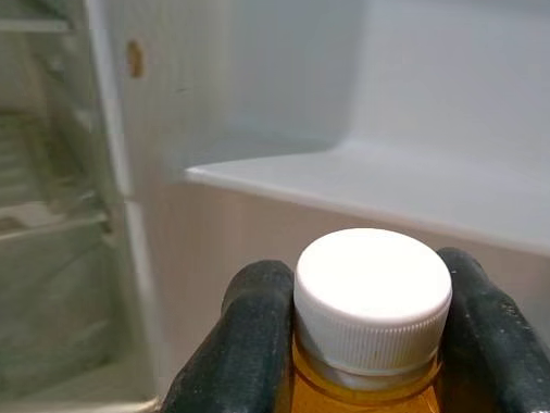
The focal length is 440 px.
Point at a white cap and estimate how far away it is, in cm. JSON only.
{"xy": [372, 288], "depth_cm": 7.3}
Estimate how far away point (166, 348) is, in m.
0.42
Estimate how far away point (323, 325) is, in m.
0.07
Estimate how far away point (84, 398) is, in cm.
51.4
